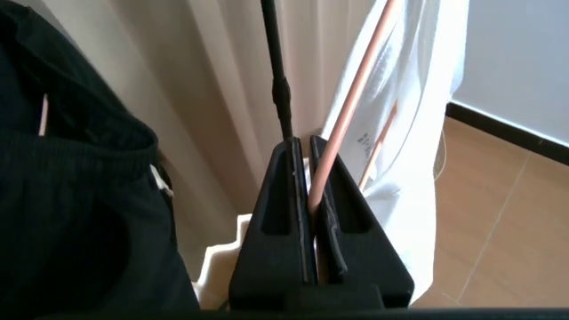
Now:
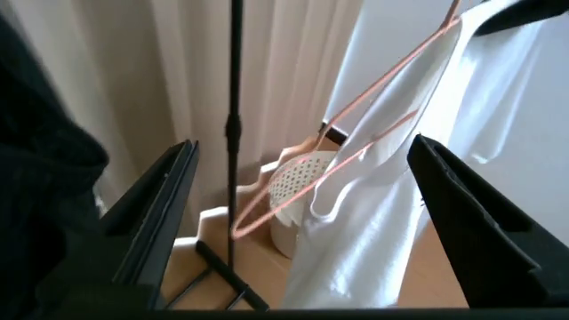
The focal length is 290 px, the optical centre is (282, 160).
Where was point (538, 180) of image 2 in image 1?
out of view
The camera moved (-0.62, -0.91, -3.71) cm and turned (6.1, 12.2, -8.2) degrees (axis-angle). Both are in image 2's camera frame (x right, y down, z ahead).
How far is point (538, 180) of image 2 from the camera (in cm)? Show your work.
Same point in image 1: out of view, so can't triangulate
Depth: about 112.6 cm
